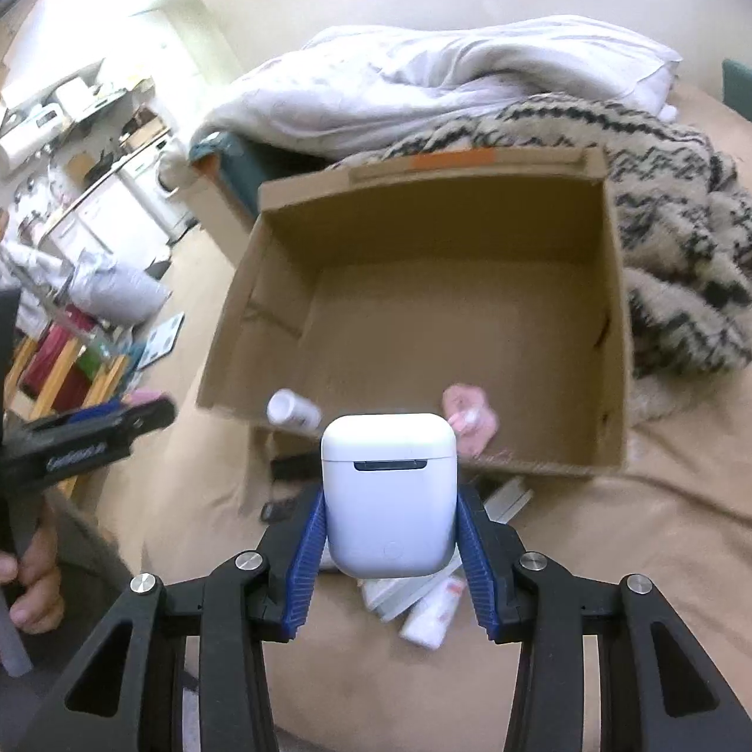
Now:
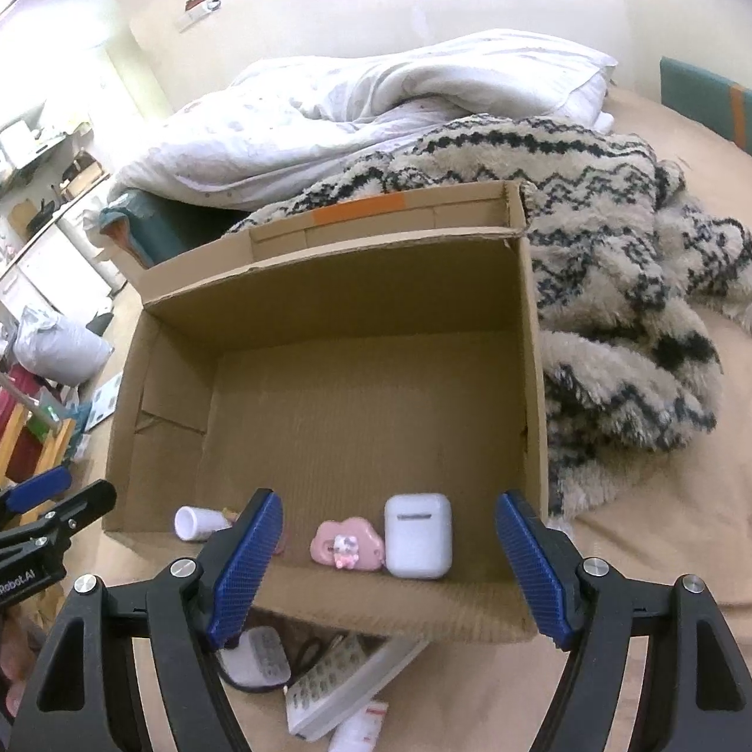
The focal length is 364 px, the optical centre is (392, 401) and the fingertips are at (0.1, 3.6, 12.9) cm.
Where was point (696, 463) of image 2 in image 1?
[737, 398]
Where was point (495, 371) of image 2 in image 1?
[574, 295]
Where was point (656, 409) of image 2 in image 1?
[705, 334]
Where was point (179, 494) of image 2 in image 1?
[274, 384]
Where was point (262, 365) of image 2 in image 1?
[364, 278]
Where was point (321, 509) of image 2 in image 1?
[416, 401]
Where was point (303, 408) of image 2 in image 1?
[399, 317]
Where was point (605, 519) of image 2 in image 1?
[661, 431]
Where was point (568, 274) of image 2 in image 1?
[634, 228]
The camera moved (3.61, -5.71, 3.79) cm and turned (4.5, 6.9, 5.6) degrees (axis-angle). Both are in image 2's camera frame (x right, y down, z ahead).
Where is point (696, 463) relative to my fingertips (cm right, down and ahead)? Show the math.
Same point in image 1: (737, 398)
Lens distortion: too large to triangulate
Depth by eye ≈ 19.5 cm
Right of the camera ≈ 22.3 cm
Down from the camera ≈ 4.5 cm
From the fingertips = (right, down, depth) - fingertips = (22.3, 4.5, 19.5) - (0.1, 3.6, 12.9) = (22.2, 0.9, 6.6) cm
Between the fingers? no
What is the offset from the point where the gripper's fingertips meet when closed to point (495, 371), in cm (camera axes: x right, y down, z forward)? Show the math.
Same point in image 1: (574, 295)
Lens distortion: too large to triangulate
Depth by eye ≈ 25.0 cm
Right of the camera ≈ 7.3 cm
Down from the camera ≈ -2.1 cm
From the fingertips = (right, down, depth) - fingertips = (7.3, -2.1, 25.0) - (0.1, 3.6, 12.9) = (7.2, -5.7, 12.1) cm
Between the fingers? no
